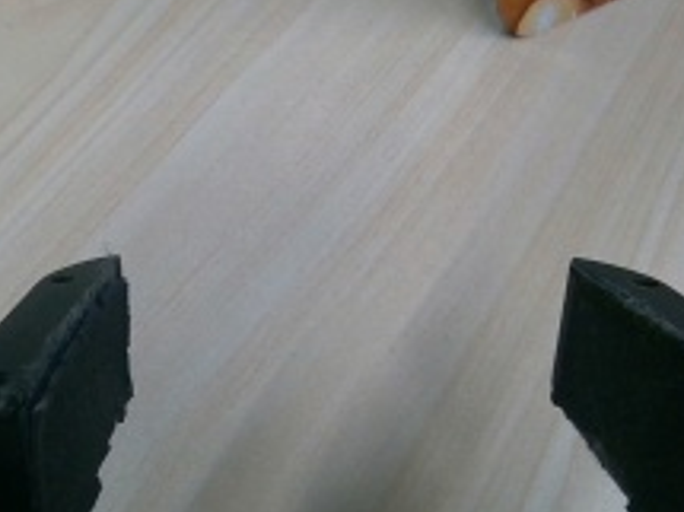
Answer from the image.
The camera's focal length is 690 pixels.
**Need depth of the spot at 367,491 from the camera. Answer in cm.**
13.2 centimetres.

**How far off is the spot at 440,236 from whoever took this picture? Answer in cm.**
15.9 centimetres.

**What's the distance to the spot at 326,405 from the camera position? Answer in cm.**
13.9 centimetres.

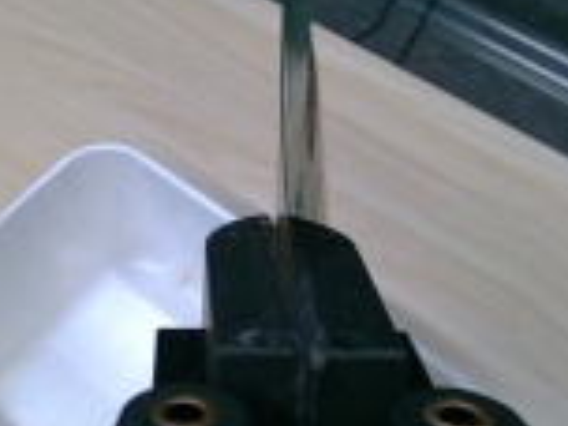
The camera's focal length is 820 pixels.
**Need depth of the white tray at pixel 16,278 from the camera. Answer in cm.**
36.0 centimetres.

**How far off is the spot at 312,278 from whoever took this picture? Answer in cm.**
9.3 centimetres.

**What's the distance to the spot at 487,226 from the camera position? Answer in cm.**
43.5 centimetres.

